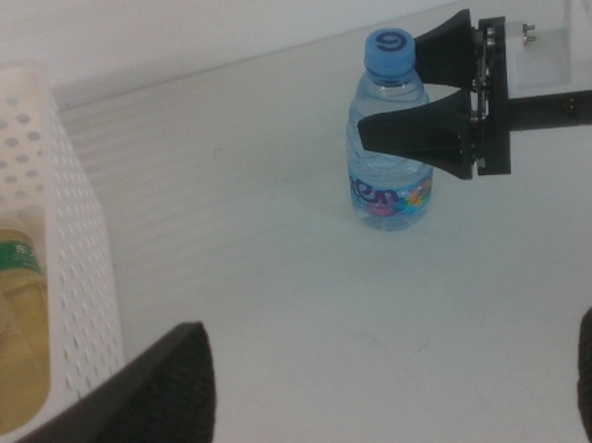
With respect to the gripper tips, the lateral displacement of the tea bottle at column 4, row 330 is 222 millimeters left.
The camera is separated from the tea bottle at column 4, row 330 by 351 millimeters.
